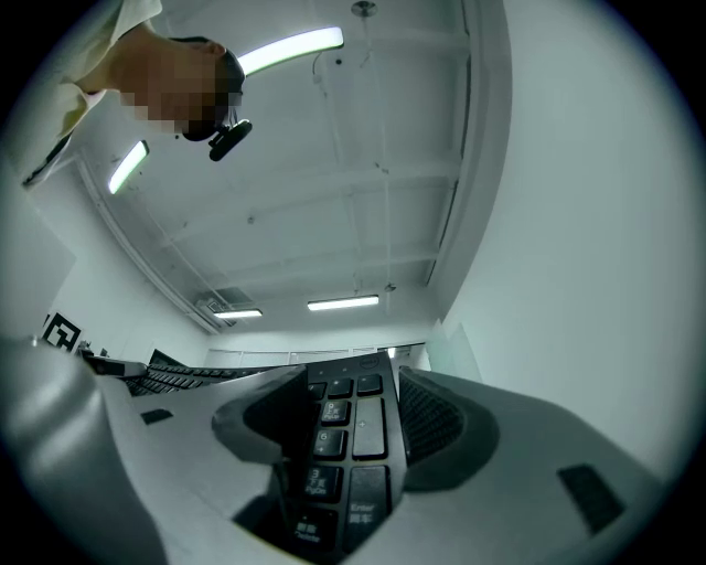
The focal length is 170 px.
Operator: Tell me the distance from the viewpoint to the point at (396, 280). Report lengths in metres. A rough figure will do.
Robot: 3.7 metres
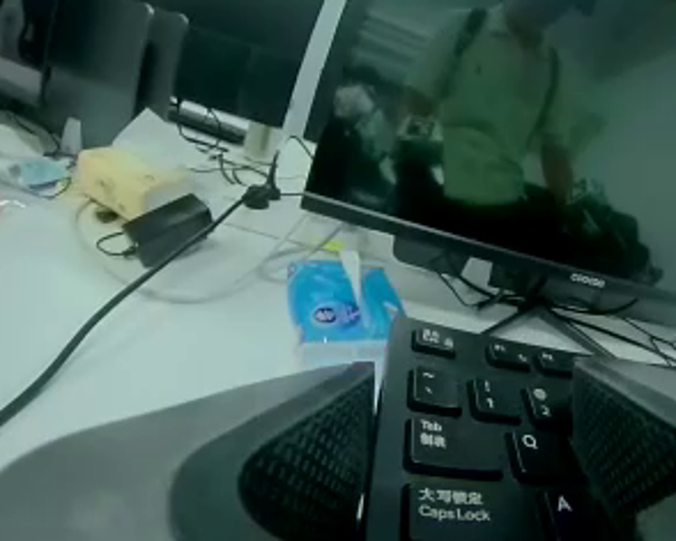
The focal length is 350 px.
Operator: Tell me the distance from the viewpoint to the point at (426, 155). Report lengths in metres. A rough figure will do.
Robot: 0.3 metres
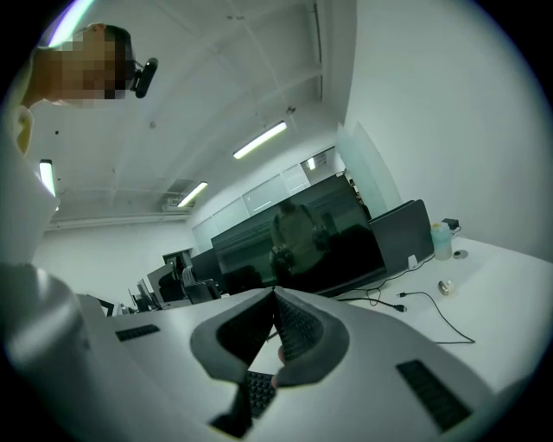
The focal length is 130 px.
Operator: Tell me the distance from the viewpoint to the point at (269, 118). Report lengths in metres. A rough figure will do.
Robot: 2.6 metres
